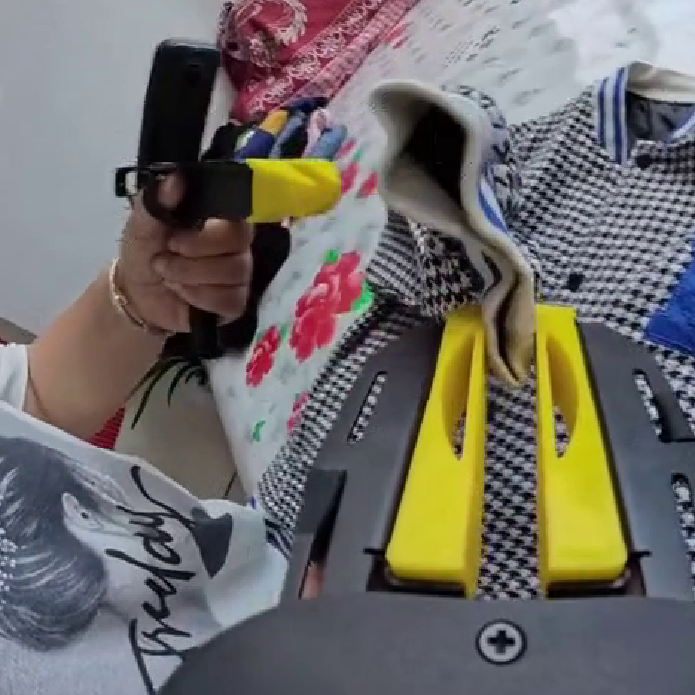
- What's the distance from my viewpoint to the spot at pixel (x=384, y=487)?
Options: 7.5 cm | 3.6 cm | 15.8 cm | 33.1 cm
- 7.5 cm
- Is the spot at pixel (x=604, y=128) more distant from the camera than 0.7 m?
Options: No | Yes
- No
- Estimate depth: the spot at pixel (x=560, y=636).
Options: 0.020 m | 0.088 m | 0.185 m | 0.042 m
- 0.042 m
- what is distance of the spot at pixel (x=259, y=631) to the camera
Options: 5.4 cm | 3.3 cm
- 5.4 cm
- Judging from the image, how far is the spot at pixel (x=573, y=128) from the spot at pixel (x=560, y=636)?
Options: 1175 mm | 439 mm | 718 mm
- 439 mm
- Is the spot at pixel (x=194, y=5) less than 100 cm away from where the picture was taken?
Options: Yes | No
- No
